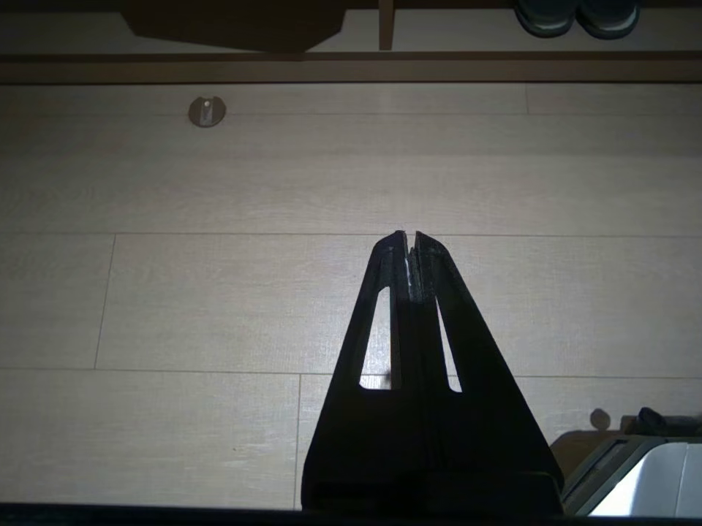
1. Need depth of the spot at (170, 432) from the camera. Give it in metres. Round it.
0.62 metres
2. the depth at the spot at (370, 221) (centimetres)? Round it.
68 centimetres
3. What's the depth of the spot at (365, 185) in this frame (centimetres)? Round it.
70 centimetres
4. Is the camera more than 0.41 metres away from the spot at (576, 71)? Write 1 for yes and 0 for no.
1
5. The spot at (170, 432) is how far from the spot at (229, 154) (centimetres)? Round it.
40 centimetres
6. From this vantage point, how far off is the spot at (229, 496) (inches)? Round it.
23 inches
